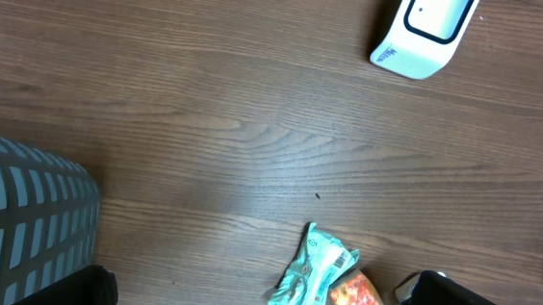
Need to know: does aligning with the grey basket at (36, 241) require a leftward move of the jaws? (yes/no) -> yes
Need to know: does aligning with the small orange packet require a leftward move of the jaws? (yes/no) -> no
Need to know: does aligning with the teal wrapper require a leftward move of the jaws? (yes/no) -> no
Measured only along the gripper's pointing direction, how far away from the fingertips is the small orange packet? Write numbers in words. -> twenty-two centimetres
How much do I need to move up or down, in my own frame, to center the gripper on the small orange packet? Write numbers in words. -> down twenty-five centimetres
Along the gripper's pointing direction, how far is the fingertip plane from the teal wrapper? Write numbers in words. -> twenty-four centimetres
